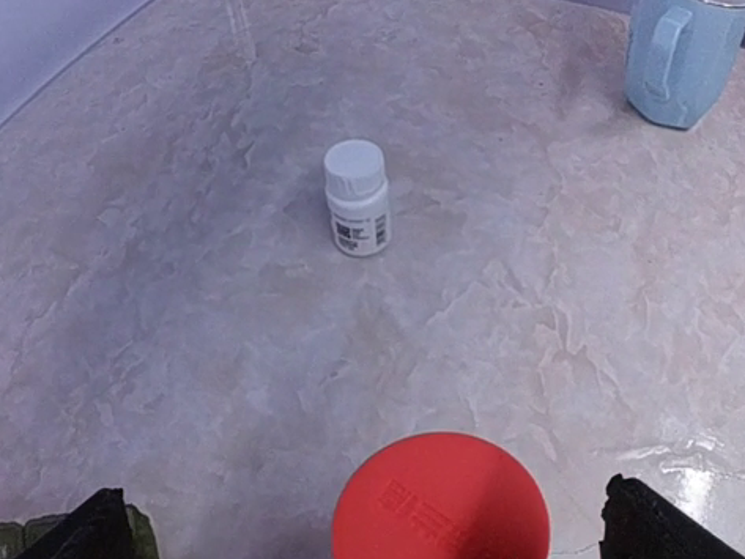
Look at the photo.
gripper approach distance the white pill bottle:
191 mm
left/right shift for the white pill bottle:
Left 2 mm
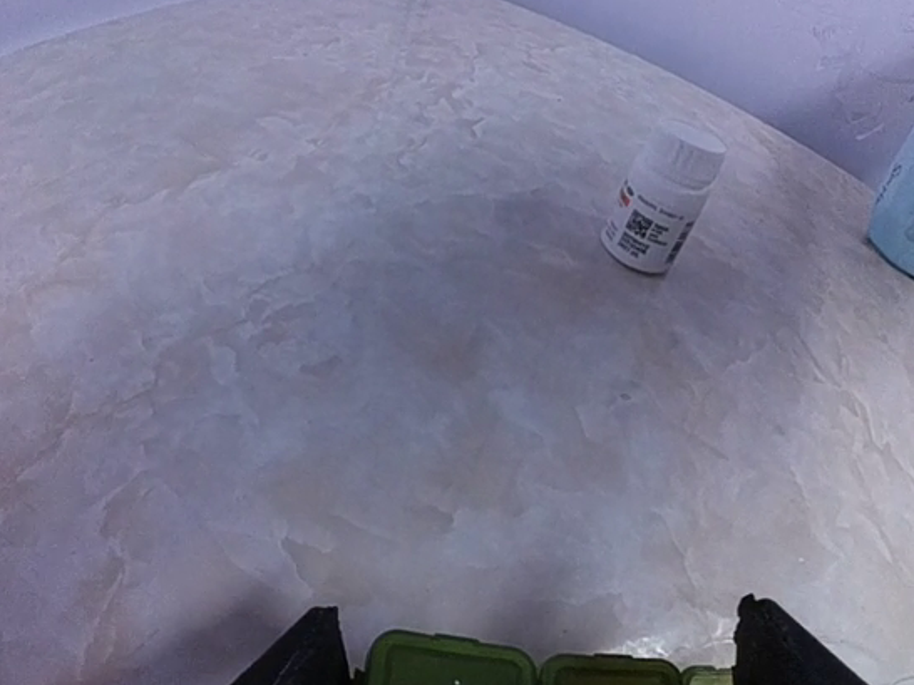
gripper approach distance the white pill bottle:
154 mm
left/right shift for the white pill bottle:
Right 48 mm
